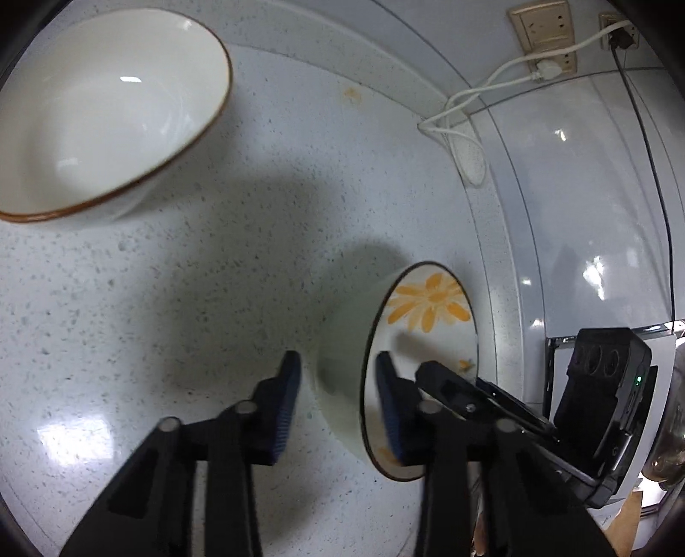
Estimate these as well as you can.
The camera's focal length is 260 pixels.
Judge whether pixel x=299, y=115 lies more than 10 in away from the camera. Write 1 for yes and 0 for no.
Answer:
0
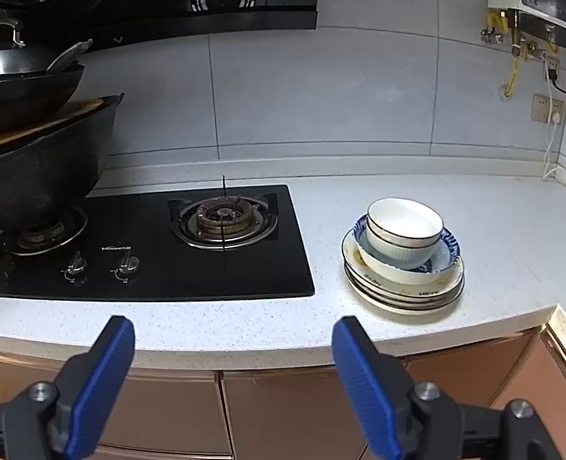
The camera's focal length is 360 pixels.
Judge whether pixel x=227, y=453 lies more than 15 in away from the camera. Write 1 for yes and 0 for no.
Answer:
1
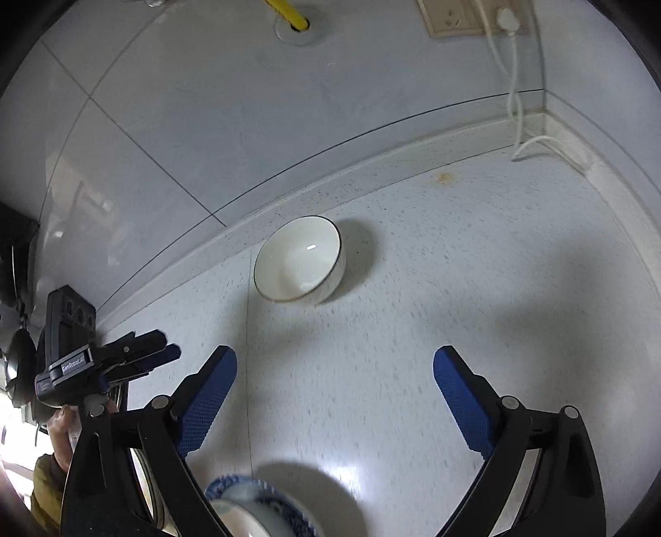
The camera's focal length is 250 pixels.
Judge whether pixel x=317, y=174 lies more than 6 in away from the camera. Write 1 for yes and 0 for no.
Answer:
1
